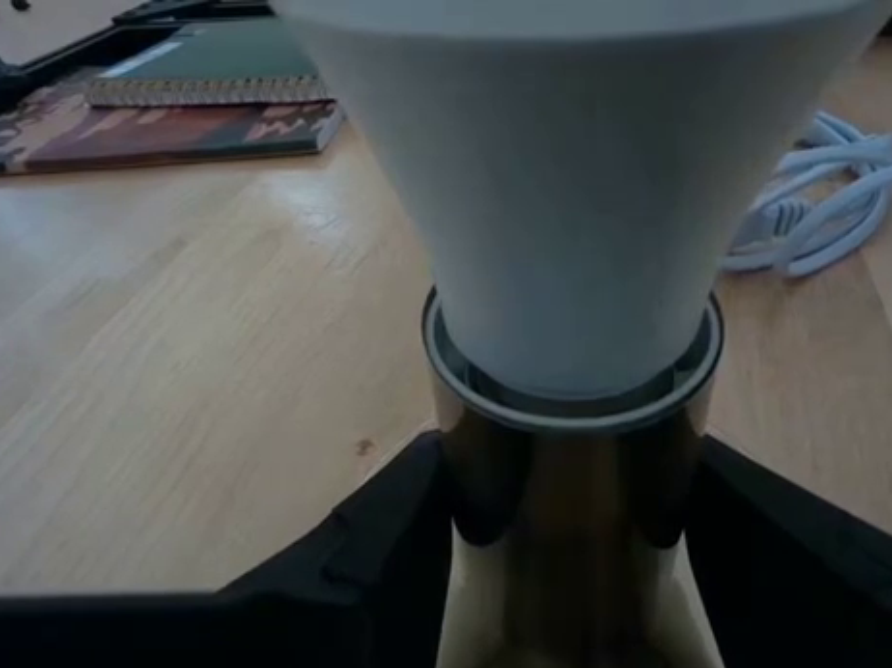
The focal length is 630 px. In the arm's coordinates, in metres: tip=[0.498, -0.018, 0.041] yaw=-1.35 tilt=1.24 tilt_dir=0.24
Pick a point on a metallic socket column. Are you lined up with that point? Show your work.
Metallic socket column: pixel (570, 470)
Spot straight below the gripper: (565, 597)
Gap right in the picture ≈ -0.001 m
Gap up in the picture ≈ -0.023 m (measured in the arm's xy plane; from this camera angle, the point appears above the landing spot)
Picture right, in the arm's axes = (cos(yaw), sin(yaw)) = (cos(-1.35), sin(-1.35)) = (0.219, -0.976)
Picture up, in the arm's axes = (-sin(yaw), cos(yaw)) = (0.976, 0.219)
Move = gap right × picture right + gap up × picture up = -0.001 × (0.219, -0.976) + (-0.023) × (0.976, 0.219) = (-0.023, -0.004) m
Target = tip + move = (0.498, -0.018) + (-0.023, -0.004) = (0.475, -0.022) m
Length of the move = √((-0.023)² + (-0.004)²) = 0.023 m
Lined up (within 0.02 m)? 0.023 ≥ 0.02, so no
